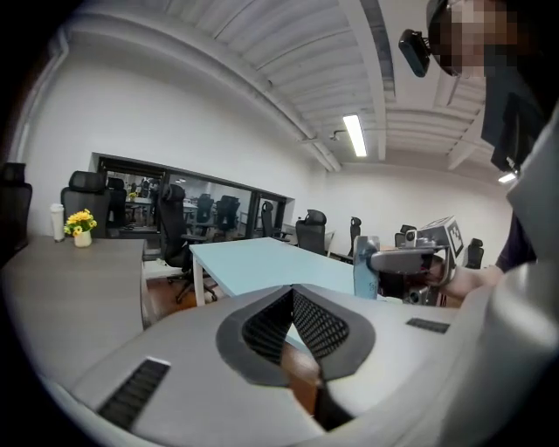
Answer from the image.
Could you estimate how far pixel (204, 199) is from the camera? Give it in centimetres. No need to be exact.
I'd estimate 185 centimetres.

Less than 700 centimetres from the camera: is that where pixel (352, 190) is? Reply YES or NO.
YES

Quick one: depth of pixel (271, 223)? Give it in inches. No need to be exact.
Close to 86 inches.

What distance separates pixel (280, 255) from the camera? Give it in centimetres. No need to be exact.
It's about 92 centimetres away.

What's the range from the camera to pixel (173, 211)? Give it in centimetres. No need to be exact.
The camera is 106 centimetres from pixel (173, 211).

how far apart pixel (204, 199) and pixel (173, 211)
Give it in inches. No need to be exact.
I'd say 33 inches.

